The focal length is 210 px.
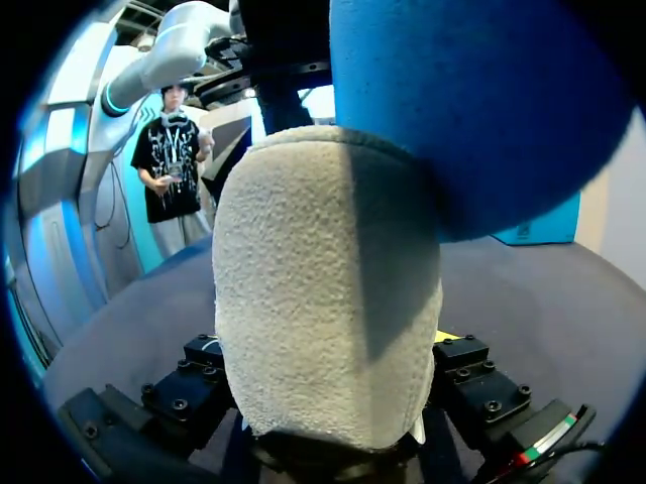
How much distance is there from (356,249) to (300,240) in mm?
13

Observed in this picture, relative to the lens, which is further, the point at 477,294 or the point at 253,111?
the point at 253,111

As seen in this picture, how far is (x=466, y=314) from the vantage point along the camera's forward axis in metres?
0.16

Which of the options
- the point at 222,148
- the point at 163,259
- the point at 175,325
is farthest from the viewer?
the point at 222,148

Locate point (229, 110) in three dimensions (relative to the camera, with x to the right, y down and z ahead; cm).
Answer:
(-130.0, -166.6, 192.8)

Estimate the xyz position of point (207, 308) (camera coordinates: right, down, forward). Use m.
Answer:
(-0.133, 0.062, 0.183)

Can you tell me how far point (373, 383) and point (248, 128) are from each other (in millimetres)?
2113

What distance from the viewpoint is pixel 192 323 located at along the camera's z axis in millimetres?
159

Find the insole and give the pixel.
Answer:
[474, 101]

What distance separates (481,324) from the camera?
0.470 feet

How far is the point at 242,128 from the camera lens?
74.22 inches

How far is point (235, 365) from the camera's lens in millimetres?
49

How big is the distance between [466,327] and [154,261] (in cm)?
154.7

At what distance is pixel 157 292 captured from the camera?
202 millimetres

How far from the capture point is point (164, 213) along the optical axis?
0.89m

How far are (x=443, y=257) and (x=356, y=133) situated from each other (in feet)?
0.90

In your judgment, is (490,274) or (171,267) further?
(171,267)

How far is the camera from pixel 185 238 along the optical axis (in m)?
1.10
